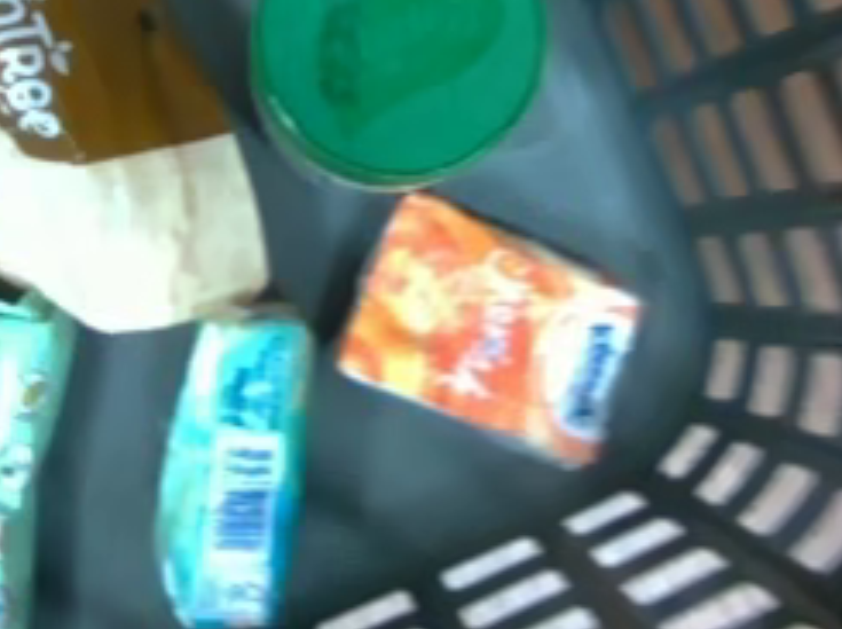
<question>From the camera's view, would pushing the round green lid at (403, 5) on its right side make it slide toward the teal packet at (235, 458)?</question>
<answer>Yes</answer>
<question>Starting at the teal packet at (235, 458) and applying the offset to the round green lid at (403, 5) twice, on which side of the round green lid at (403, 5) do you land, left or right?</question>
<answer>Right</answer>
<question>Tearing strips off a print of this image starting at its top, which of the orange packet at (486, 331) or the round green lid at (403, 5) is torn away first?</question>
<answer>The round green lid</answer>
